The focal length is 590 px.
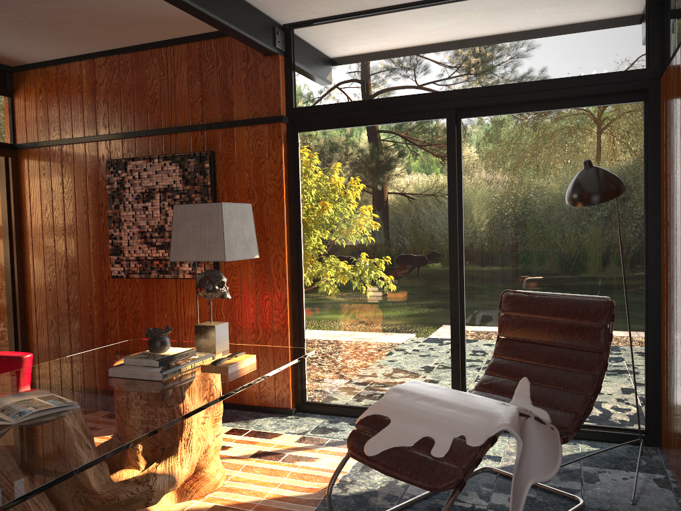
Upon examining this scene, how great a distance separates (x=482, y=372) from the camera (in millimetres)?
3574

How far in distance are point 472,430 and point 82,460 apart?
1277 millimetres

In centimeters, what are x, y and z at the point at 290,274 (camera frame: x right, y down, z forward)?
(-33, 13, 393)

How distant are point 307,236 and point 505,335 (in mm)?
1482

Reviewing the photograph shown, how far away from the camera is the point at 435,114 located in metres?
3.55

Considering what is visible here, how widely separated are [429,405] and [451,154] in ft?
5.66

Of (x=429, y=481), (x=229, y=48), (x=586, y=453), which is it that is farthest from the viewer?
(x=229, y=48)

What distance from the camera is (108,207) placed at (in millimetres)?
4312

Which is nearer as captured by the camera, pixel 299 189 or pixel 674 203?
pixel 674 203

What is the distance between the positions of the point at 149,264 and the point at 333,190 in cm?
145

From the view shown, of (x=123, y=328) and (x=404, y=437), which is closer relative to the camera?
(x=404, y=437)

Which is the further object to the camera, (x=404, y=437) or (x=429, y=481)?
(x=404, y=437)

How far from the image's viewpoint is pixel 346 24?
373 cm

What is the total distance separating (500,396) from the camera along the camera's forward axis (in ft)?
9.17

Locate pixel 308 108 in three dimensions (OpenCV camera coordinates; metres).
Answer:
(-0.21, -0.95, 3.83)

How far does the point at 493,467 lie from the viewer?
9.63 ft

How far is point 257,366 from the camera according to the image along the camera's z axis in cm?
258

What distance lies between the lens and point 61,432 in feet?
5.89

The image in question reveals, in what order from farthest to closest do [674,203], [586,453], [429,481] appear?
[586,453]
[674,203]
[429,481]

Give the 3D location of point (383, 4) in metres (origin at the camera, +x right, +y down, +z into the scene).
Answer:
(0.26, -1.52, 3.58)

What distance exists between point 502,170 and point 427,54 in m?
0.83

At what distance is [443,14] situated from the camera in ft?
11.5

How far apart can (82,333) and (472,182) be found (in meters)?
3.15
